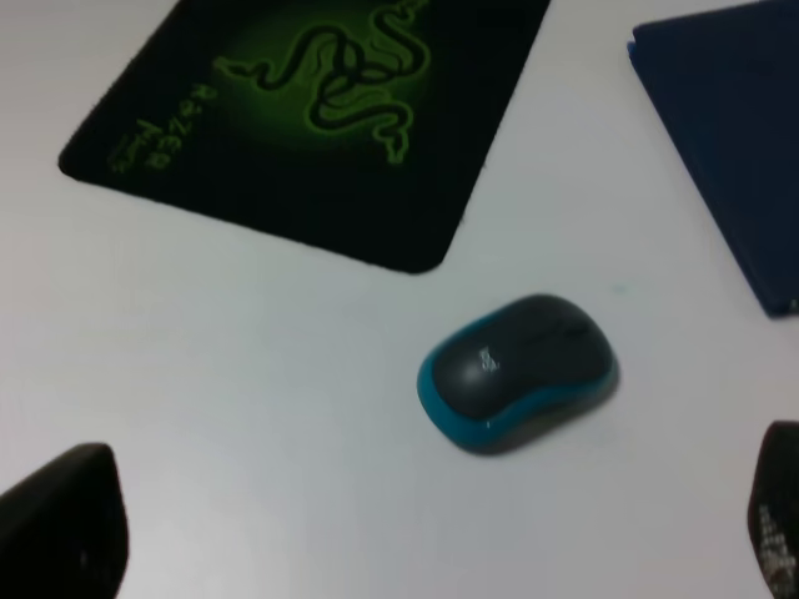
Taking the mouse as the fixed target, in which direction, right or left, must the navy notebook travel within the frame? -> left
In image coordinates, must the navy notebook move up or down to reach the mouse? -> down
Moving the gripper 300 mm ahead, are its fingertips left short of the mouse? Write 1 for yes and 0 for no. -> 0
